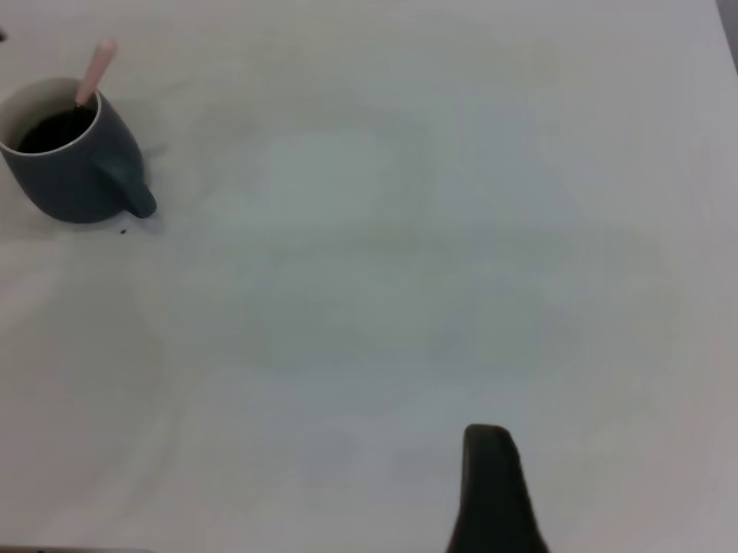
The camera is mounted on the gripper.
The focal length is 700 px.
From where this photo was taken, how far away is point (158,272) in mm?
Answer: 496 mm
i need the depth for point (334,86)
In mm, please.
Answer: 576 mm
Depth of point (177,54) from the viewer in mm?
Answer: 598 mm
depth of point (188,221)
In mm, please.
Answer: 516 mm
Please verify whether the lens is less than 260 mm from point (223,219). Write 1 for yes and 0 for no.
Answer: 0
